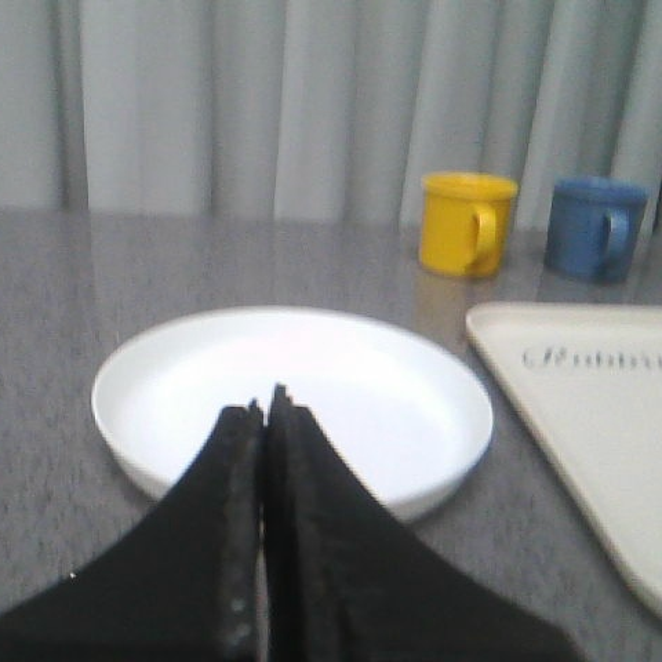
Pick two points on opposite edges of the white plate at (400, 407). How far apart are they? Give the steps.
Actual size ≈ 17.8 cm
Opposite edges: (92, 391), (491, 425)
Apparent size = √((491 - 92)² + (425 - 391)²) = 400 px
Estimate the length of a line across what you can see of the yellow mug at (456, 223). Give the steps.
Actual size ≈ 6.6 cm
Opposite edges: (422, 222), (506, 226)
Apparent size = √((506 - 422)² + (226 - 222)²) = 84 px
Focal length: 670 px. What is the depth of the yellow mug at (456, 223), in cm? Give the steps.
Distance = focal length · actual size / apparent size = 670 · 6.6 / 84 = 52.6 cm
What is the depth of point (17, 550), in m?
0.239
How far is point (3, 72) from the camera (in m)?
0.669
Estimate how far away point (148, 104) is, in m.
0.681
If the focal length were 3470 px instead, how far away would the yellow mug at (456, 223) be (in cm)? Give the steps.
Distance = focal length · actual size / apparent size = 3470 · 6.6 / 84 = 272.6 cm
